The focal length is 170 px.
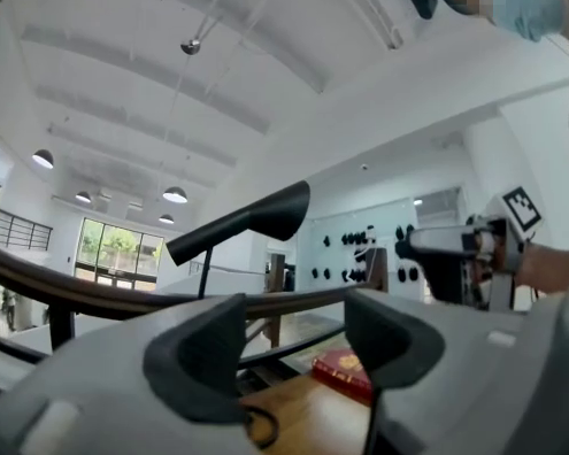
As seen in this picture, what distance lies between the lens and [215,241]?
0.297m

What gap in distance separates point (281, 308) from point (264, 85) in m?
3.105

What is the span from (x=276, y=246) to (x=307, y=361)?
3.268m

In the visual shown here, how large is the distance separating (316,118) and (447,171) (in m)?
2.501

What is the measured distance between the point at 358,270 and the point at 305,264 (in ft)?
4.332

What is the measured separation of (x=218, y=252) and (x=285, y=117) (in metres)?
3.709

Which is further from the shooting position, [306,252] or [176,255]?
[306,252]

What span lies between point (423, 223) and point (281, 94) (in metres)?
5.596

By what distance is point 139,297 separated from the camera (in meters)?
0.347

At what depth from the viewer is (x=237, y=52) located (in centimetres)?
170.5

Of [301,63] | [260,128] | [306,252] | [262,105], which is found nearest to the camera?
[301,63]

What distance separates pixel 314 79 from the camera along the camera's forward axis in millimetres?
1998

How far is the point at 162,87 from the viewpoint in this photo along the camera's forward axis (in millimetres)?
2134

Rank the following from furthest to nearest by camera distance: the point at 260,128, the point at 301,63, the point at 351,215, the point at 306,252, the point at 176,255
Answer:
the point at 306,252 > the point at 351,215 > the point at 260,128 > the point at 301,63 > the point at 176,255

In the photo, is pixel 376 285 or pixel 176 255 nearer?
pixel 176 255

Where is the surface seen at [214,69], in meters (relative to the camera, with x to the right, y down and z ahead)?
(-1.134, -2.425, 1.970)

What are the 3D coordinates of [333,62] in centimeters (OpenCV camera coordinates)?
(67.8, -228.9, 174.4)

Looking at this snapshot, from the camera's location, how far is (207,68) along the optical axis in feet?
6.377

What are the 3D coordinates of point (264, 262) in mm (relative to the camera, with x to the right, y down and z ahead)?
(-395, 714, 3511)

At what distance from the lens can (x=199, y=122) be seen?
3.041 meters

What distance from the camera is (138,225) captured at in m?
5.523

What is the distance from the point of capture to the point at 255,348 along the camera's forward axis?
1.970 meters

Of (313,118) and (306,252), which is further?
(306,252)
